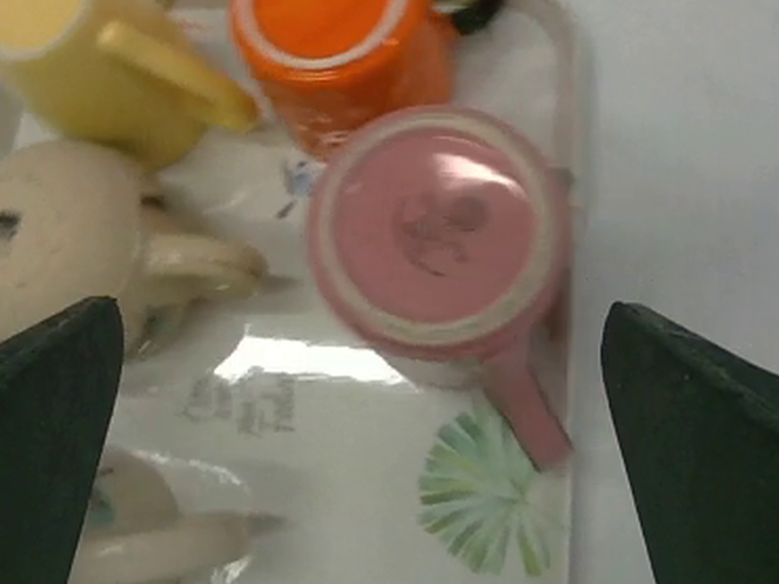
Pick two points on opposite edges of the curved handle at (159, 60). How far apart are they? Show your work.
Physical size ≈ 8.4 cm
Opposite edges: (105, 24), (255, 125)
Size in the image = √((255 - 105)² + (125 - 24)²) = 181 px
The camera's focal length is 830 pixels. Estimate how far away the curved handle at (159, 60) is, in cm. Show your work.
Distance = focal length × physical size / size in the image = 830 × 8.4 / 181 = 38.5 cm
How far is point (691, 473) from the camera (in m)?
0.11
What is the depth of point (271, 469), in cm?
36.8
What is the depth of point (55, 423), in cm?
11.7
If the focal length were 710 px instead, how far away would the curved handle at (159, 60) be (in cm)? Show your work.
Distance = focal length × physical size / size in the image = 710 × 8.4 / 181 = 33.0 cm
